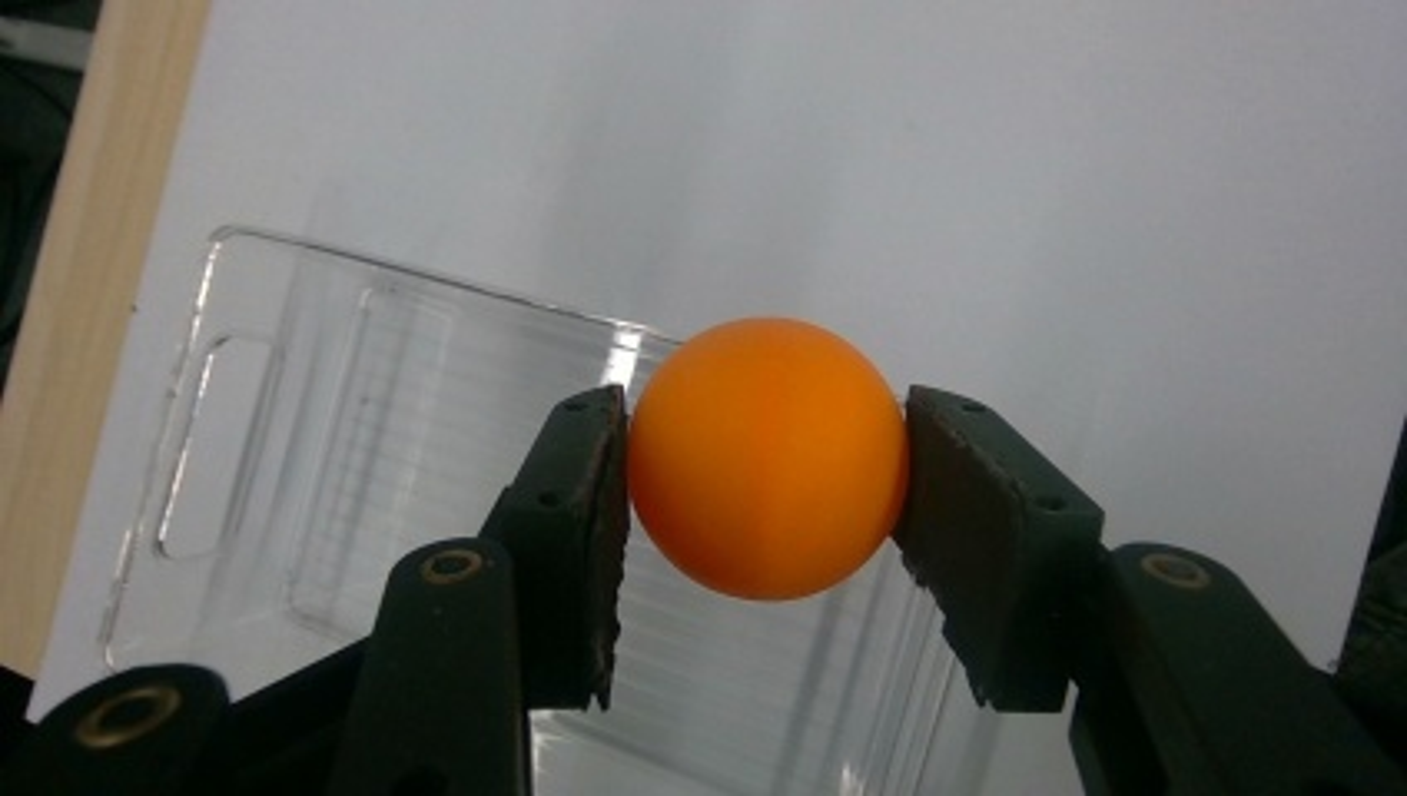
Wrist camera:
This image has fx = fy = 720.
Quick check: width of the orange ball @ (768, 442), in cm? Just the number.
3.5
Estimate how far from the lens the orange ball @ (768, 442) is. (Unit: cm) Just the number.
8.1
